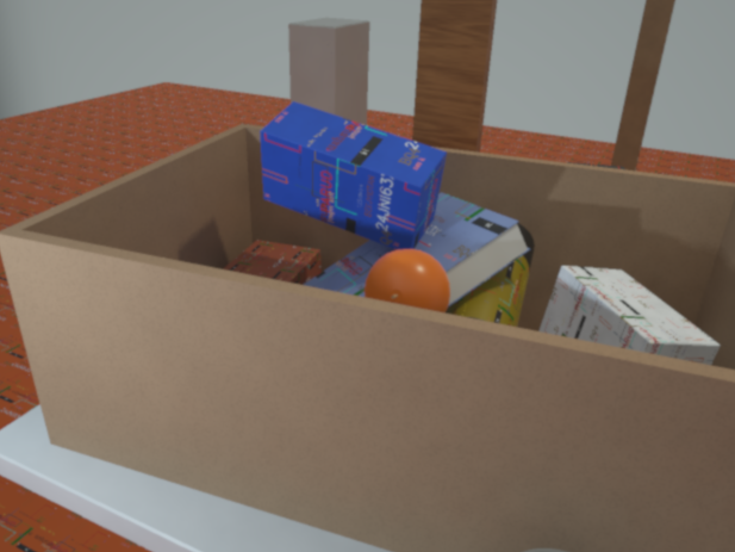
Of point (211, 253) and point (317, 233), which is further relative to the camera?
point (317, 233)

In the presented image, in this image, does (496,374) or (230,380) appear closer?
(496,374)

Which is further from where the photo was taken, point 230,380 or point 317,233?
point 317,233

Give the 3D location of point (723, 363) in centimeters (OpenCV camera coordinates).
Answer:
(32.5, 8.0, 59.7)

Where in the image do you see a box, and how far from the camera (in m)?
[350,175], 0.637 m

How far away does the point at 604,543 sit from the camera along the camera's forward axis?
0.444m

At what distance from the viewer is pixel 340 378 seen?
462mm

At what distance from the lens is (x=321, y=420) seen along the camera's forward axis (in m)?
0.485

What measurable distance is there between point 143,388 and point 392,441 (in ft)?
0.716

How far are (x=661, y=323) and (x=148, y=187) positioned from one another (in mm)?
501

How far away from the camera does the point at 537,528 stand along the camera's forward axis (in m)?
0.458

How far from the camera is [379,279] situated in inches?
21.36

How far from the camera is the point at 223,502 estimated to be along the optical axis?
0.560 metres

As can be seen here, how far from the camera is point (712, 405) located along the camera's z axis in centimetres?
37.7

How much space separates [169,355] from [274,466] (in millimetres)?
123

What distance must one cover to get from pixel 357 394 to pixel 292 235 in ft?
1.505

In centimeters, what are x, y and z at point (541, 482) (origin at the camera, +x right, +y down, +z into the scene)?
(11.8, 14.0, 44.0)

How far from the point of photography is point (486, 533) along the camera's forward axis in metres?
0.477
